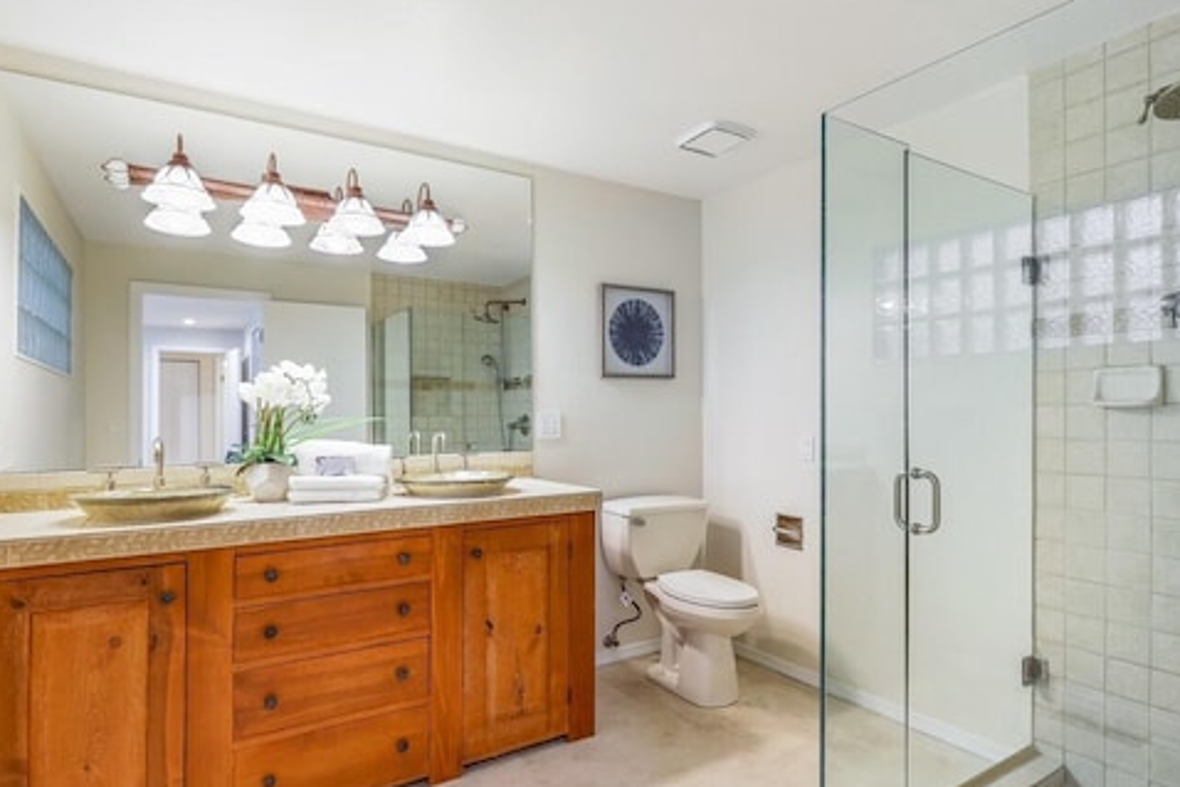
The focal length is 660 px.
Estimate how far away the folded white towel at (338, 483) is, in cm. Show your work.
Edges: (288, 482), (389, 483)
True size: about 31.5 cm
Size in the image = sqrt((389 - 288)^2 + (483 - 482)^2) = 101 px
Depth = focal length * true size / size in the image = 660 * 31.5 / 101 = 205.8 cm
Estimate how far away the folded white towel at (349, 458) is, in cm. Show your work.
Edges: (294, 454), (393, 457)
True size: about 33.0 cm
Size in the image = sqrt((393 - 294)^2 + (457 - 454)^2) = 99 px
Depth = focal length * true size / size in the image = 660 * 33.0 / 99 = 220.0 cm
